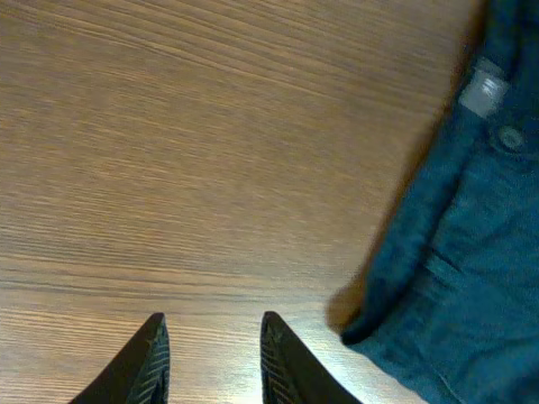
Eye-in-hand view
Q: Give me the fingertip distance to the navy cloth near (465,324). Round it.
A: ~29 cm
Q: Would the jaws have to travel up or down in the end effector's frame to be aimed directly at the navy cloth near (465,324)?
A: down
